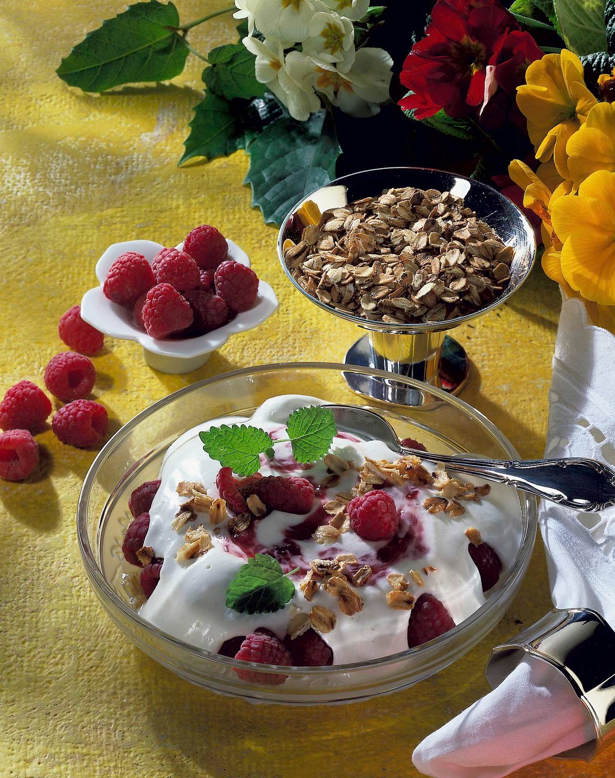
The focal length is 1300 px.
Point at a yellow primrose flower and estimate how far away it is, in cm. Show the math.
Location: (554, 105)
Edges: (559, 173), (562, 49)
Size in pixels = sqrt((562 - 559)**2 + (173 - 49)**2) = 124 px
Actual size ~ 5.2 cm
Depth = focal length * actual size / size in pixels = 1300 * 5.2 / 124 = 54.5 cm
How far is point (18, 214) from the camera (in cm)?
69.0
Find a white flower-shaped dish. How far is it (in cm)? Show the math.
Location: (168, 346)
Edges: (81, 302), (262, 323)
Size in pixels = sqrt((262 - 81)**2 + (323 - 302)**2) = 182 px
Actual size ~ 8.2 cm
Depth = focal length * actual size / size in pixels = 1300 * 8.2 / 182 = 58.6 cm
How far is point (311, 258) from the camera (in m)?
0.57
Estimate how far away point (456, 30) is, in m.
0.57
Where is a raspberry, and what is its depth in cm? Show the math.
Location: (285, 493)
Edges: (253, 487), (313, 499)
Size in pixels = sqrt((313 - 253)**2 + (499 - 487)**2) = 61 px
Actual size ~ 2.3 cm
Depth = focal length * actual size / size in pixels = 1300 * 2.3 / 61 = 49.0 cm
